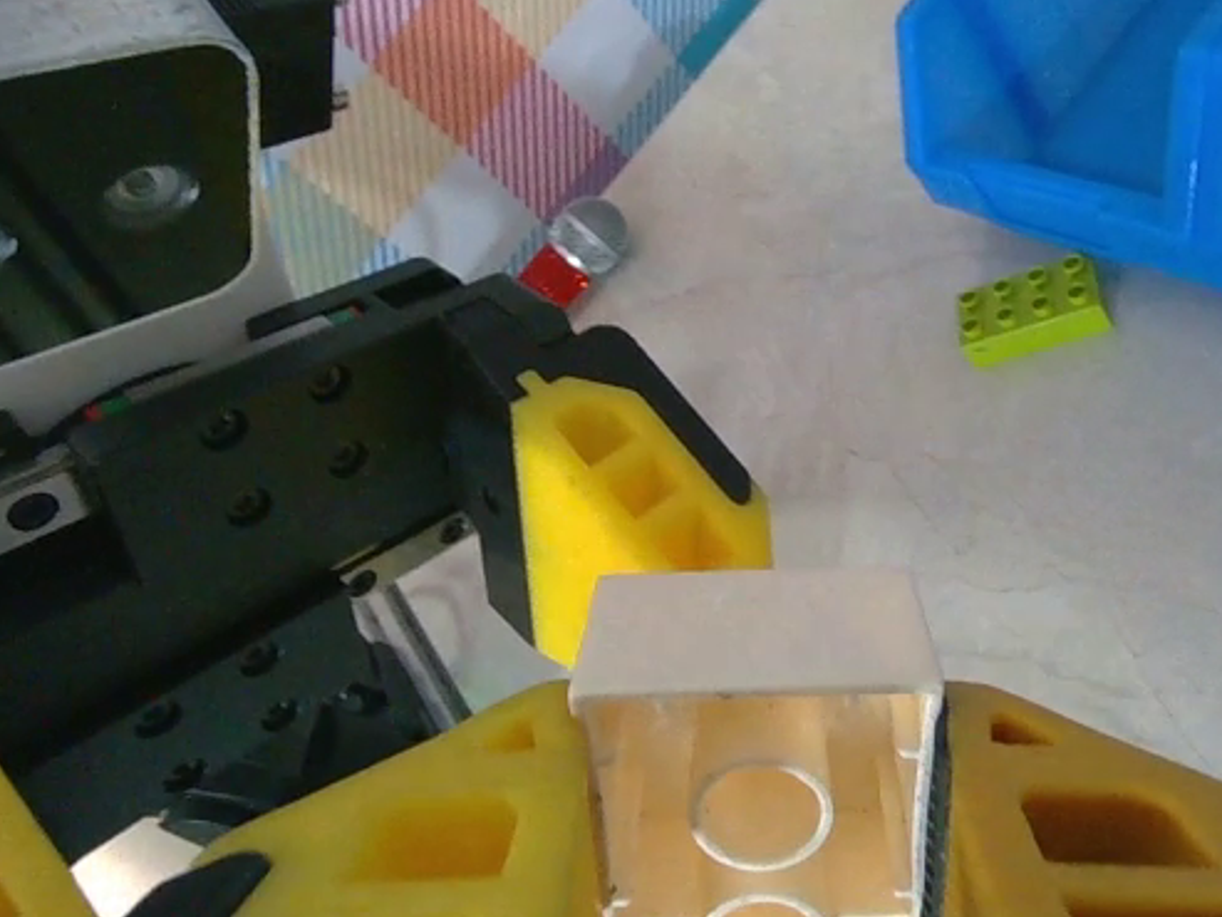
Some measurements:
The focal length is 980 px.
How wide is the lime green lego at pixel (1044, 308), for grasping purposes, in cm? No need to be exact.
3 cm.
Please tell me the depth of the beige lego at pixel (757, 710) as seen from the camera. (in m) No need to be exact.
0.08 m.
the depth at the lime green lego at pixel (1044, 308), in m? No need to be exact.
0.42 m.
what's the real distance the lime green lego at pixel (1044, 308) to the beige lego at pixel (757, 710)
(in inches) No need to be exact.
14 in.
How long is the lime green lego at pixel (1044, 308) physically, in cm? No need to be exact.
6 cm.
